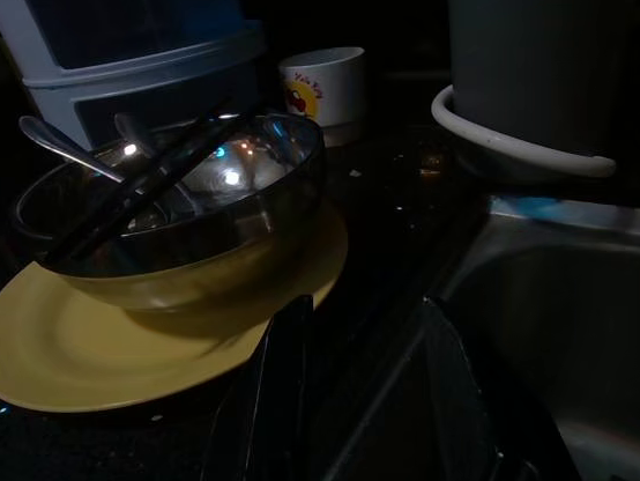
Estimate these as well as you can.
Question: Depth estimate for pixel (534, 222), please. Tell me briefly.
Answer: Depth: 34.3 centimeters.

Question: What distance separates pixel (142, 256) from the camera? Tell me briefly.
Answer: 20.2 centimeters, roughly.

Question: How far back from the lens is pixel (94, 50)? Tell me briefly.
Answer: Maybe 41.3 centimeters.

